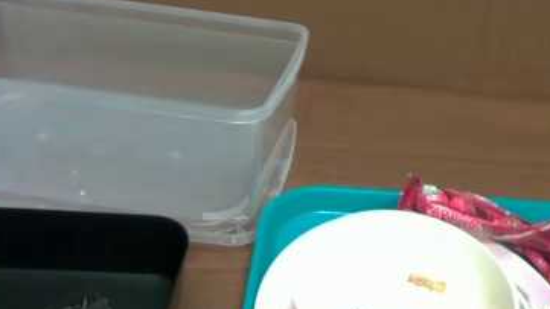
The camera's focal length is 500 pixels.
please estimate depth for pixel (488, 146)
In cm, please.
47.9cm from the camera.

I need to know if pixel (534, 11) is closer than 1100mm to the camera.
Yep

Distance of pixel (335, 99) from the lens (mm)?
It's 558mm away.

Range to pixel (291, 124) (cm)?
Looks like 45.0cm.

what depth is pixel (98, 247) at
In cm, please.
Close to 32.2cm.

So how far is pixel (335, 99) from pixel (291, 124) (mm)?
About 126mm.

